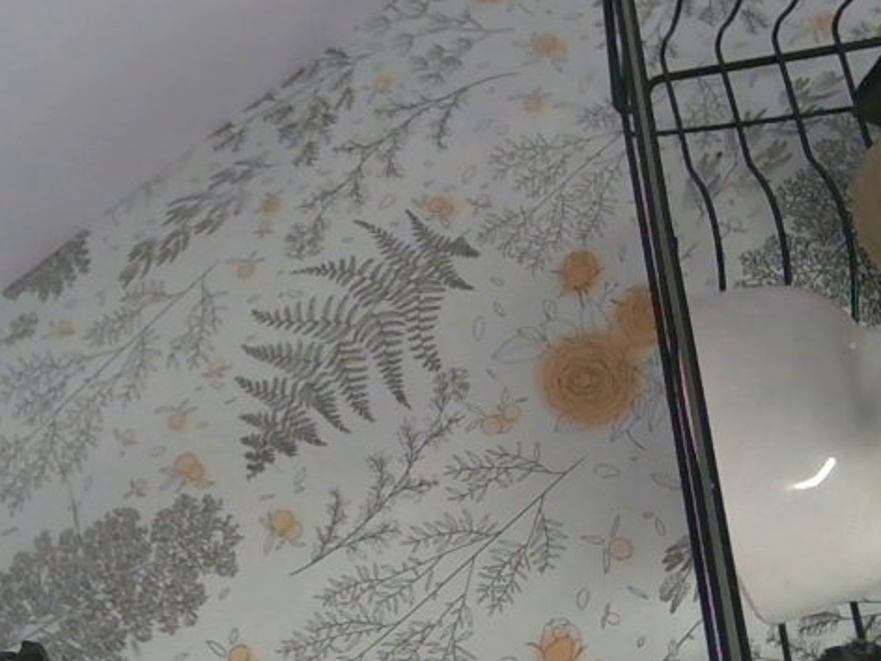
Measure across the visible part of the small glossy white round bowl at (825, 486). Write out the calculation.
Real span ≈ 9.2 cm
Opposite edges: (778, 289), (850, 600)
Apparent span = sqrt((850 - 778)^2 + (600 - 289)^2) = 319 px
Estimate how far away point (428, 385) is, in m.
0.380
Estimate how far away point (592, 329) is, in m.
0.373
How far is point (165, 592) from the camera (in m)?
0.368
